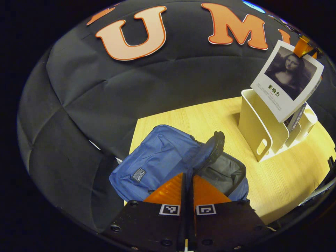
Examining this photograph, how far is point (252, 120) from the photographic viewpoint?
1.006 ft

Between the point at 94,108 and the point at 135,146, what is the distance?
1.067 ft

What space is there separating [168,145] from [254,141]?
30.9 centimetres

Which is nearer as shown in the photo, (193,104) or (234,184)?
(234,184)

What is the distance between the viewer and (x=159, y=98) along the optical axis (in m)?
0.593

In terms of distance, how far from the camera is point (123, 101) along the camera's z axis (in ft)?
1.875

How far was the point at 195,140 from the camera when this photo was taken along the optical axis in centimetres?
35.3

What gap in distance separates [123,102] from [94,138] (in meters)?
0.318

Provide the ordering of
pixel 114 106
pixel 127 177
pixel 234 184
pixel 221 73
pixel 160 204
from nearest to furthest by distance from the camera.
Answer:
pixel 160 204, pixel 234 184, pixel 127 177, pixel 221 73, pixel 114 106

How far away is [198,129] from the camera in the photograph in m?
0.504

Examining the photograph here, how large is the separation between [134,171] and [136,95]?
0.427m

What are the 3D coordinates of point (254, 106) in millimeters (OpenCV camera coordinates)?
(368, -99, 374)

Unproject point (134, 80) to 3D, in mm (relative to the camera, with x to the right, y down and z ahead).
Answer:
(-170, -248, 493)

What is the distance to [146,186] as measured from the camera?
265 mm

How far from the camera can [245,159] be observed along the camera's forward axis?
312 mm

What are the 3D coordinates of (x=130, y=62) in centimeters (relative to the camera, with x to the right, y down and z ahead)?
(-18.0, -32.3, 41.2)

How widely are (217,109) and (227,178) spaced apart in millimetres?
415

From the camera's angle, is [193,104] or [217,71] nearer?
[217,71]

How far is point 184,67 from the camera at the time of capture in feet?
1.449

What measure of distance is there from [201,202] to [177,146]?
277 mm

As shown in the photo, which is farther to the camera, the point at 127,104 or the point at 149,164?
the point at 127,104

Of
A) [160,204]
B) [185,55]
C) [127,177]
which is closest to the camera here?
[160,204]

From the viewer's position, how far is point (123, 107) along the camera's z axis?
23.60 inches
